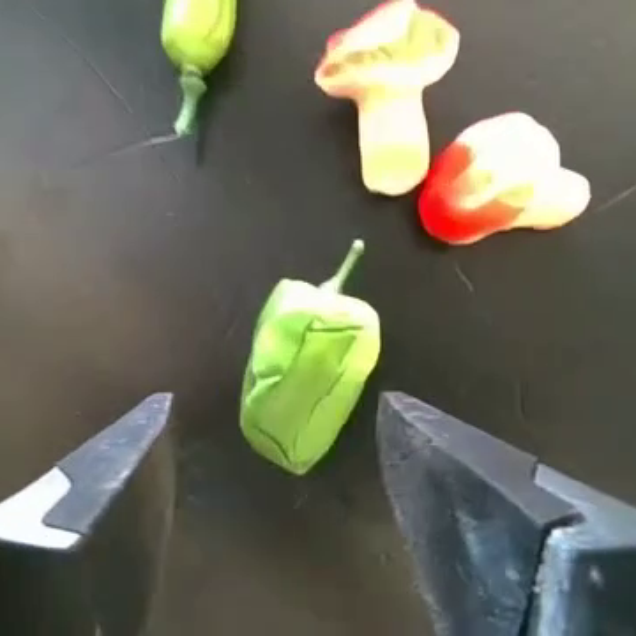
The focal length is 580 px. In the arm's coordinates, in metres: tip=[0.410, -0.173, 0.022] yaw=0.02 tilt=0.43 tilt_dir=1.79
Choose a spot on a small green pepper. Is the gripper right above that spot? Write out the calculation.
Small green pepper: at (310, 370)
Where the gripper would land: (289, 412)
Gap right in the image ≈ 0.004 m
Gap up in the image ≈ 0.009 m
Image right, in the arm's axes = (cos(yaw), sin(yaw)) = (cos(0.02), sin(0.02)) = (1.000, 0.020)
Image up, in the arm's axes = (-sin(yaw), cos(yaw)) = (-0.020, 1.000)
Move = gap right · image right + gap up · image up = 0.004 · (1.000, 0.020) + 0.009 · (-0.020, 1.000) = (0.004, 0.009) m
Target = tip + move = (0.410, -0.173) + (0.004, 0.009) = (0.414, -0.164) m
Length of the move = √(0.004² + 0.009²) = 0.010 m
Lined up (within 0.02 m)? 0.010 < 0.02, so yes
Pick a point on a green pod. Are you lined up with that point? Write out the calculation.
Green pod: at (195, 36)
Where the gripper would land: (289, 412)
Gap right in the image ≈ -0.020 m
Gap up in the image ≈ 0.081 m
Image right, in the arm's axes = (cos(yaw), sin(yaw)) = (cos(0.02), sin(0.02)) = (1.000, 0.020)
Image up, in the arm's axes = (-sin(yaw), cos(yaw)) = (-0.020, 1.000)
Move = gap right · image right + gap up · image up = -0.020 · (1.000, 0.020) + 0.081 · (-0.020, 1.000) = (-0.022, 0.081) m
Target = tip + move = (0.410, -0.173) + (-0.022, 0.081) = (0.388, -0.092) m
Length of the move = √((-0.022)² + 0.081²) = 0.084 m
Lined up (within 0.02 m)? 0.084 ≥ 0.02, so no
